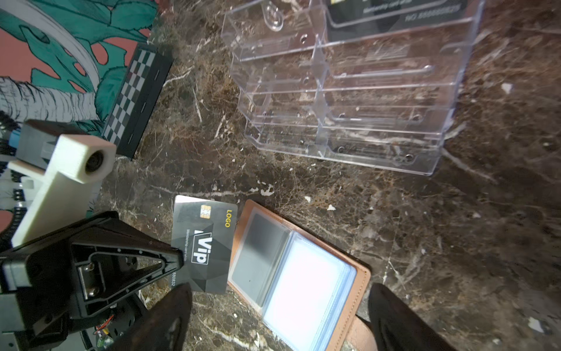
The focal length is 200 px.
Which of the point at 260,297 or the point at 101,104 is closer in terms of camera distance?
the point at 260,297

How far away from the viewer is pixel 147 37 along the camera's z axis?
0.60 m

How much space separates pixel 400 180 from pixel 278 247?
0.14m

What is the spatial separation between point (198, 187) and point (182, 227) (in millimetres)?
165

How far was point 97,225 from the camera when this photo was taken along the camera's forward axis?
0.565 feet

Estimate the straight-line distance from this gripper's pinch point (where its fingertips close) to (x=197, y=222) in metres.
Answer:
0.11

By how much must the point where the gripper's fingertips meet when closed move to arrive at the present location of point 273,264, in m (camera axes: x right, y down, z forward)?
(-0.005, 0.037, 0.125)

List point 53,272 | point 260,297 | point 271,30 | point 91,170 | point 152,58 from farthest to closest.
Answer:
point 152,58 → point 260,297 → point 271,30 → point 91,170 → point 53,272

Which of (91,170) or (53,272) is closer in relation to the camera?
(53,272)

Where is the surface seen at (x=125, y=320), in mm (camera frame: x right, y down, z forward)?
(-274, 232, 350)

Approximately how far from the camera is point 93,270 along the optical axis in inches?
6.28

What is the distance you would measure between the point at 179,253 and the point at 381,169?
20.1 cm

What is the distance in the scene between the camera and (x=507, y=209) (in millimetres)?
142

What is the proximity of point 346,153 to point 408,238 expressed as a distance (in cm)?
9.2

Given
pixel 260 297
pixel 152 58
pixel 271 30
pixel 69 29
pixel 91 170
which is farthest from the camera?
pixel 69 29

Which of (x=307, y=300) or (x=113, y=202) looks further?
(x=113, y=202)

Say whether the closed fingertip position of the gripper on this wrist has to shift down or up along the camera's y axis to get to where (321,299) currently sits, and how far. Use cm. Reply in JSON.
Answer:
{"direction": "down", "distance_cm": 5.5}

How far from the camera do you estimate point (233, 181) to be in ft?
0.94

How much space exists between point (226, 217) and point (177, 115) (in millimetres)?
320

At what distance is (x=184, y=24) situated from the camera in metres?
0.46

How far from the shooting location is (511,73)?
0.503 feet

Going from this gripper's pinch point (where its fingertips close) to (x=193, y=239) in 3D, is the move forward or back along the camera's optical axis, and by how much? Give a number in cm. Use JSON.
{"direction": "forward", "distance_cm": 8.0}

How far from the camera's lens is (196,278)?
0.589ft

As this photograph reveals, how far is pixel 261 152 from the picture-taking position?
0.27 meters

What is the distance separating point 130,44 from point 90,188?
605mm

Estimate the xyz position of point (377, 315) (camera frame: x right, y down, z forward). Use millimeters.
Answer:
(44, 56, 87)

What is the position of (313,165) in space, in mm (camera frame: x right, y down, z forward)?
(41, -16, 227)
